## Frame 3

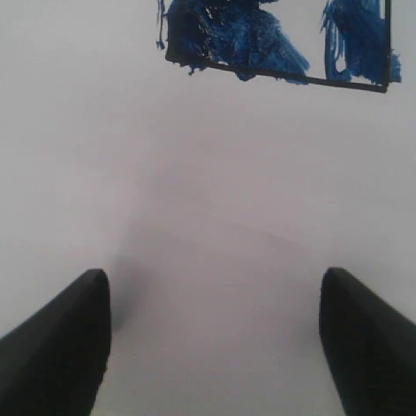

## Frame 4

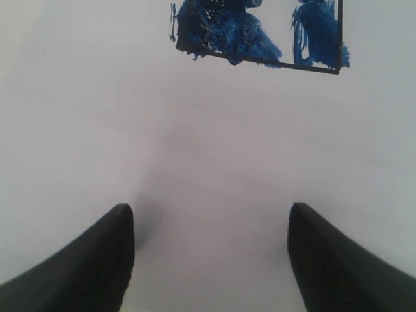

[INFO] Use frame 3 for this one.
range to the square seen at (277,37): 16.3 centimeters
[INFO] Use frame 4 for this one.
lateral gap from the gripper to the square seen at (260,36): right: 2.5 centimeters
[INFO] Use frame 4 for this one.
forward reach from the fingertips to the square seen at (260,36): 6.8 centimeters
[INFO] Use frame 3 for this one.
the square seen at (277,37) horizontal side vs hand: right
